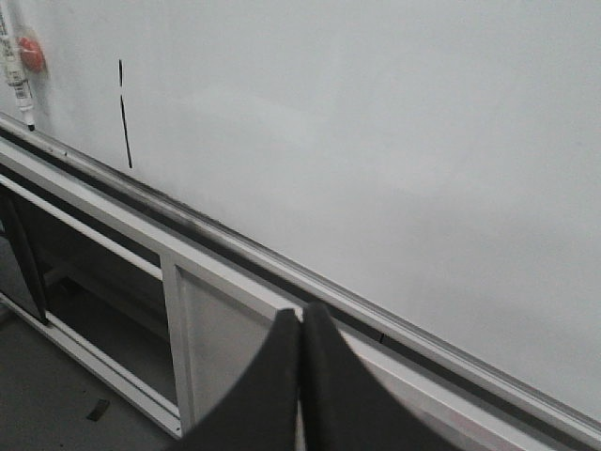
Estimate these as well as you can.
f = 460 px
Measured from the camera, is pixel <180, 21> farther than pixel <172, 163>? Yes or no?
No
How much is the distance from pixel <75, 405> to pixel <294, 347>? No need to be exact.
1277 mm
i need the depth for pixel <336, 246>
No need to be exact.
313 mm
Please report the distance between the lens and pixel <562, 421>. No need to be exact.
280 mm
Tell me how far into the scene pixel <294, 347> sits, measured from the camera. No need to be exact.
91 mm
How far apart are pixel <336, 246> and pixel <562, 421> in real space, point to point? No need to be exact.
173 mm
How far is pixel <75, 405> from where the picture was taken? No need to be exact.
1147 mm
